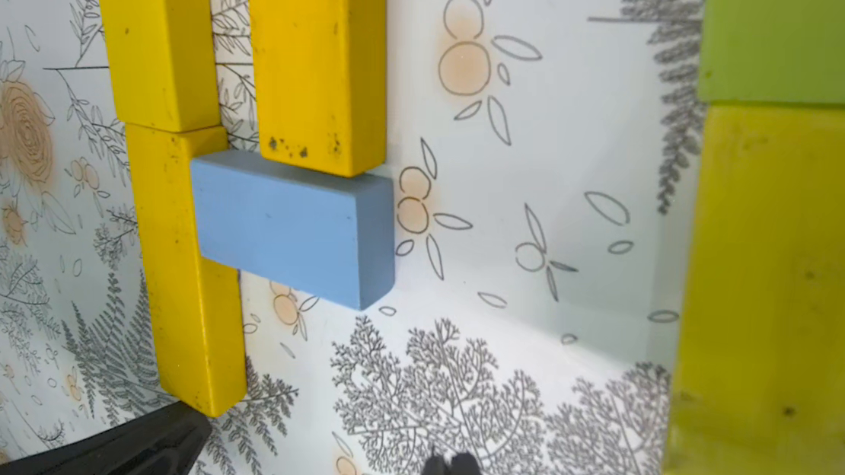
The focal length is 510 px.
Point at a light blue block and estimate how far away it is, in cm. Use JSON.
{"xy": [301, 227], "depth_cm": 12.9}
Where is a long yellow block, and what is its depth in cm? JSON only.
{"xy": [818, 182], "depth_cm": 7.4}
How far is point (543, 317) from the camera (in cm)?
11.7
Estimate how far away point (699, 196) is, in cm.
8.3
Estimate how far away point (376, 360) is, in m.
0.147
